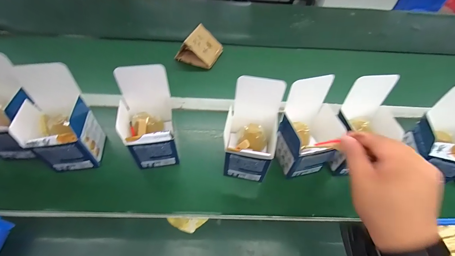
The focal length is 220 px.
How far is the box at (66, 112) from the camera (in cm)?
41.2
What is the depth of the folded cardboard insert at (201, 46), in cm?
65.3
